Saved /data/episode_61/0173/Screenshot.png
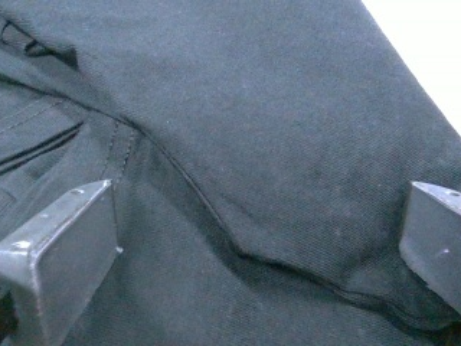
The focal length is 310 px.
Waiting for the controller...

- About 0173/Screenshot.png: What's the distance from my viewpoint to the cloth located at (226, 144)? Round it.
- 0.11 m
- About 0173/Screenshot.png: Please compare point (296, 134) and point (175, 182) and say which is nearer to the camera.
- Point (296, 134)
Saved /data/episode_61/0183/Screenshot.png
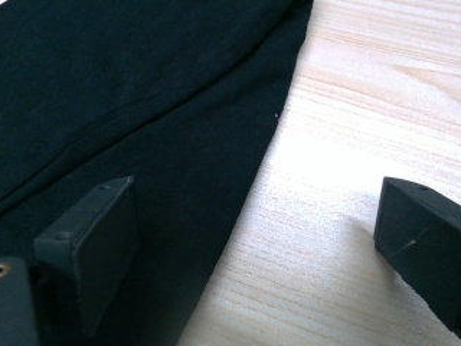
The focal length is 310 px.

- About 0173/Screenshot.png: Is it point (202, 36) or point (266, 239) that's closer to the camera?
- Point (266, 239)
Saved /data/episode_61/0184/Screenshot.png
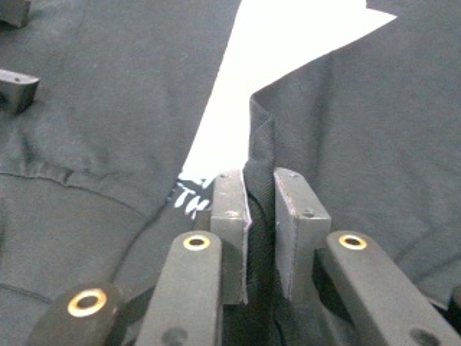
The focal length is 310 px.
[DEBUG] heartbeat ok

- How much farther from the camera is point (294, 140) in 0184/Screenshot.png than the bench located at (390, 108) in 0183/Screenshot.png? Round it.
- 0.03 m
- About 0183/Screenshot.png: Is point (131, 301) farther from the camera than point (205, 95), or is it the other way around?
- Point (205, 95)
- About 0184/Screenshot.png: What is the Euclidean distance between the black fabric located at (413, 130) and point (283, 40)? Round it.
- 0.09 m
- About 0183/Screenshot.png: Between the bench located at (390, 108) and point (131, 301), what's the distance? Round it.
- 0.12 m
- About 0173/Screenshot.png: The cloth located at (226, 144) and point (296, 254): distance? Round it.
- 0.04 m
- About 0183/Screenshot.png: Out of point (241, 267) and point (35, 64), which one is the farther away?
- Point (35, 64)
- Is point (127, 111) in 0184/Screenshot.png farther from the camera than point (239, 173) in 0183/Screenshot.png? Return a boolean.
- True
